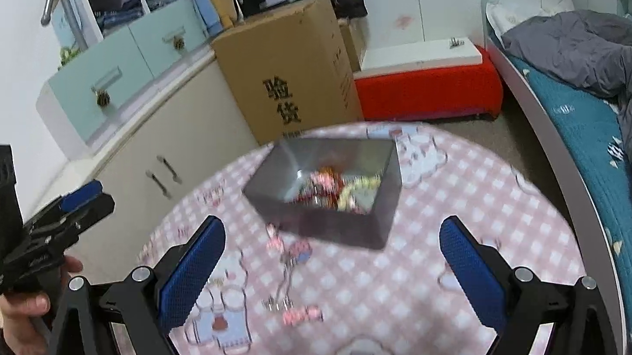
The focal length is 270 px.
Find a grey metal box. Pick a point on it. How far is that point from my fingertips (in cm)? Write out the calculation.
Where the fingertips would meet: at (333, 217), depth ≈ 12.9 cm
Grey metal box: at (272, 187), depth ≈ 31.3 cm
Forward = object depth − fingertip depth = 31.3 − 12.9 = 18.4 cm
Right of the fingertips ≈ -7.1 cm
Down from the fingertips ≈ 1.5 cm
Total distance = √(forward² + right² + down²) = √(18.4² + (-7.1)² + 1.5²) = 19.8 cm
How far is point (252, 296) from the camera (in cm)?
23.6
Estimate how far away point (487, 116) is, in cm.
133.8
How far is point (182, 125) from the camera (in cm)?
84.5
